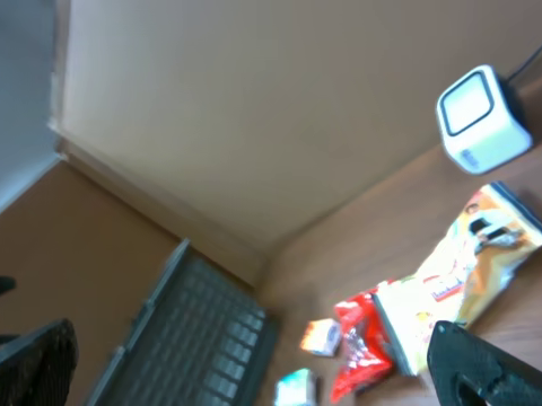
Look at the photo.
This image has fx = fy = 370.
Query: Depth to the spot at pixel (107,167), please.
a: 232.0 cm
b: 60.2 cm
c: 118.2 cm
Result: c
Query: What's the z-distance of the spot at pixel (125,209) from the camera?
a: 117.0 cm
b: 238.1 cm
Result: a
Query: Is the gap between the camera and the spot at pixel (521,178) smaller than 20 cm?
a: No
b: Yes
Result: a
